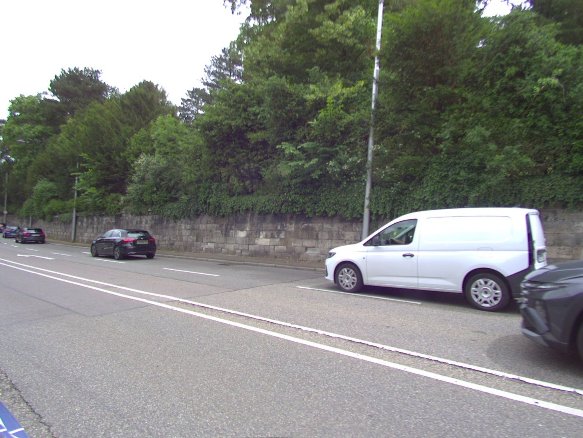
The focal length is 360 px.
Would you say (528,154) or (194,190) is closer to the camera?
(528,154)

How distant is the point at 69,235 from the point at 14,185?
38.2 meters

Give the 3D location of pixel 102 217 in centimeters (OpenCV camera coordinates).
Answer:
(-1434, -9, 2698)

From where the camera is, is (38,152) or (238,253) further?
(38,152)

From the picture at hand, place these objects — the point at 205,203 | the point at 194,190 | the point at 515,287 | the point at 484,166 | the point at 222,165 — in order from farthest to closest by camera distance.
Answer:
the point at 194,190 > the point at 205,203 > the point at 222,165 > the point at 484,166 > the point at 515,287

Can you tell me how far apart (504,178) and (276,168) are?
8.05 metres

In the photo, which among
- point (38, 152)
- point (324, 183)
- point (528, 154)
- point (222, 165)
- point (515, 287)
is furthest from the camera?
point (38, 152)

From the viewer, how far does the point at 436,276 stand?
690 cm

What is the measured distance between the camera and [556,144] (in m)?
9.32

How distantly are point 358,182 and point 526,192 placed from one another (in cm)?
499

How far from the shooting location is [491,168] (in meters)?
9.85

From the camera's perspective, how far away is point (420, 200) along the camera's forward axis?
1142cm

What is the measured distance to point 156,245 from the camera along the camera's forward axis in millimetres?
16362

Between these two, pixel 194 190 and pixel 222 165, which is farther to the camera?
pixel 194 190

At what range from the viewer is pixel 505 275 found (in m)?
6.23

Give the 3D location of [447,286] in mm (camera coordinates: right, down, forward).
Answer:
(2849, 1195, 6809)

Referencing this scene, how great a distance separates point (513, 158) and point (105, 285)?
1176 cm

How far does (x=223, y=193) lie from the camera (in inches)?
696

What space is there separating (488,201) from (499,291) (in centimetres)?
476

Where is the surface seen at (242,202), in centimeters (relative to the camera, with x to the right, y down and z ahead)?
(-233, -78, 1701)

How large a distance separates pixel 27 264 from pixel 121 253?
17.7ft

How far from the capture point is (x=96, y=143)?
25827mm

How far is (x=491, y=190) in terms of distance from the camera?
10291 millimetres
